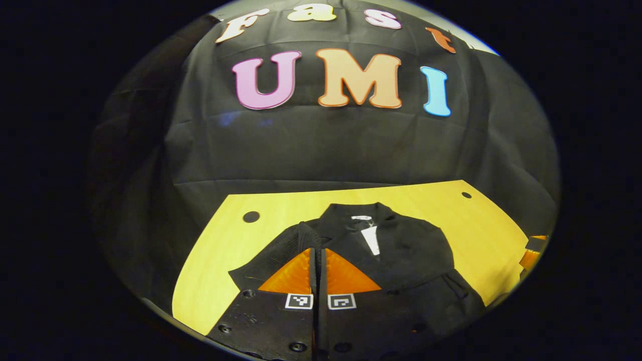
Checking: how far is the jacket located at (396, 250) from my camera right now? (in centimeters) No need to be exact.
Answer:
About 27 centimeters
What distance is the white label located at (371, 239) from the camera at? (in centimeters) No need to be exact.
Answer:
About 31 centimeters
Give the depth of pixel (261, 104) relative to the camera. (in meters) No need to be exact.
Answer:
About 0.51 meters
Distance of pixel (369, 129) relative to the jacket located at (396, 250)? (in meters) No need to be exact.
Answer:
About 0.49 meters
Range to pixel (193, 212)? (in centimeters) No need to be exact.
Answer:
About 65 centimeters
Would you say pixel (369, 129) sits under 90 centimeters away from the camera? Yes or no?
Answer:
Yes
